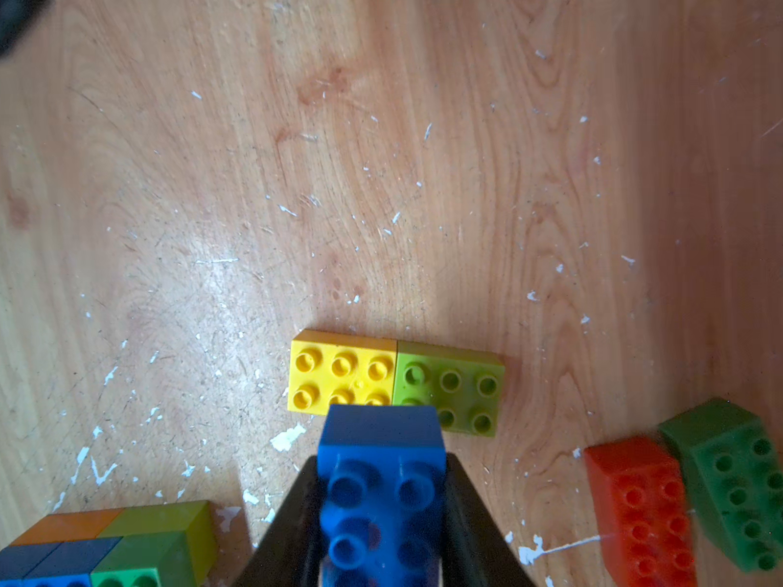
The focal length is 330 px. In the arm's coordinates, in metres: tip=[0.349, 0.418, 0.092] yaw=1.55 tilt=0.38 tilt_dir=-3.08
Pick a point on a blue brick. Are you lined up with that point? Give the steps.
Blue brick: pixel (380, 507)
Going straight down, the gripper lands at: (385, 475)
Gap right in the picture ≈ -0.001 m
Gap up in the picture ≈ 0.006 m (measured parallel to the ground, though from here the point appears below the landing spot)
Picture right, in the arm's axes = (cos(yaw), sin(yaw)) = (cos(1.55), sin(1.55)) = (0.021, 1.000)
Picture up, in the arm's axes = (-sin(yaw), cos(yaw)) = (-1.000, 0.021)
Move = gap right · picture right + gap up · picture up = -0.001 · (0.021, 1.000) + 0.006 · (-1.000, 0.021) = (-0.006, -0.001) m
New position = tip + move = (0.349, 0.418) + (-0.006, -0.001) = (0.343, 0.417) m
Length of the move = √((-0.006)² + (-0.001)²) = 0.006 m
Lined up (within 0.02 m)? 0.006 < 0.02, so yes
